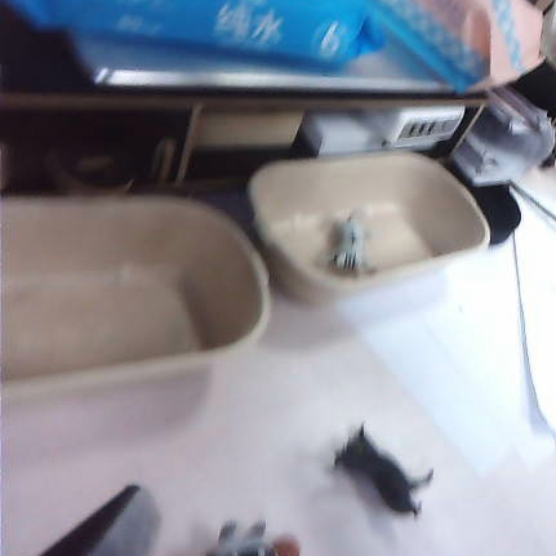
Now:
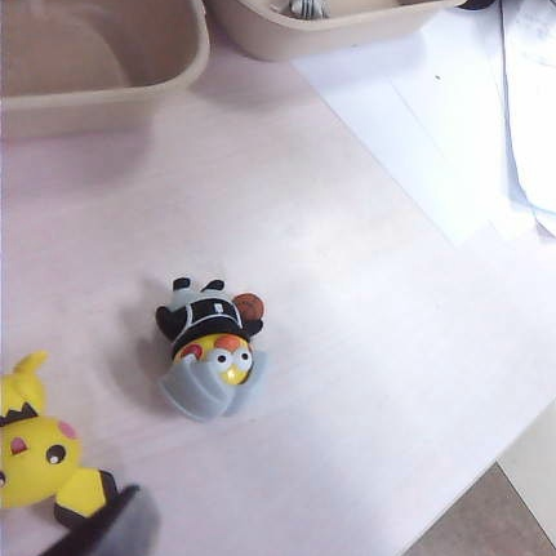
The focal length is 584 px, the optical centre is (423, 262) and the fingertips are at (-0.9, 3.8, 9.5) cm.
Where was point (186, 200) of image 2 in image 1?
[237, 442]
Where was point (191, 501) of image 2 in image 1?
out of view
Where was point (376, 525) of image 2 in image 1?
out of view
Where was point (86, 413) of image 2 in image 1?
out of view
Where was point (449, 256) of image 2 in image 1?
[475, 487]
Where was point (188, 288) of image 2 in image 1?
[234, 531]
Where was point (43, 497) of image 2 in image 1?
out of view
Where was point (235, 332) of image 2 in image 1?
out of view
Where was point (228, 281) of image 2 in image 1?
[270, 522]
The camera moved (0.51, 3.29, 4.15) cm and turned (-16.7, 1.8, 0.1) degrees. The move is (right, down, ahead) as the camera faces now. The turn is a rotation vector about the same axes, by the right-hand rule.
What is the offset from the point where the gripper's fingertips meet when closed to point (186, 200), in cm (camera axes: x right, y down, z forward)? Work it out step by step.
Same point in image 1: (237, 442)
Lens distortion: small
Corrected for the turn = (237, 442) rotated by (16.7, -1.8, -0.1) degrees = (225, 268)
Disparity in y = 268 − 200 = 68 px
Pixels from centre = 268 − 262 = 6 px
Depth = (focal length × move down − pixels from centre × move ahead) ÷ disparity = (584 × 3.29 − 6 × 4.15) ÷ 68 = (1921.36 − 24.9) ÷ 68 = 1896.46 ÷ 68 = 27.9 cm
Right of the camera = (x − centre x) × depth ÷ focal length = (186 − 423) × 27.9 ÷ 584 = -11.3 cm
Down from the camera = (y − centre y) × depth ÷ focal length = (200 − 262) × 27.9 ÷ 584 = -3.0 cm
Offset = (right, down, depth) − fingertips = (-11.3, -3.0, 27.9) − (-0.9, 3.8, 9.5) = (-10.4, -6.8, 18.4) cm
Would the fingertips close on that exact spot? no
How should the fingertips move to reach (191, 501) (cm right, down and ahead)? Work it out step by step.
Same point in image 1: out of view, so can't triangulate
Depth ≈ 23.4 cm
Right of the camera = (x − centre x) × depth ÷ focal length = (191 − 423) × 23.4 ÷ 584 = -9.3 cm
Down from the camera = (y − centre y) × depth ÷ focal length = (501 − 262) × 23.4 ÷ 584 = 9.6 cm
Offset = (right, down, depth) − fingertips = (-9.3, 9.6, 23.4) − (-0.9, 3.8, 9.5) = (-8.4, 5.8, 13.9) cm
Would the fingertips close on that exact spot? no
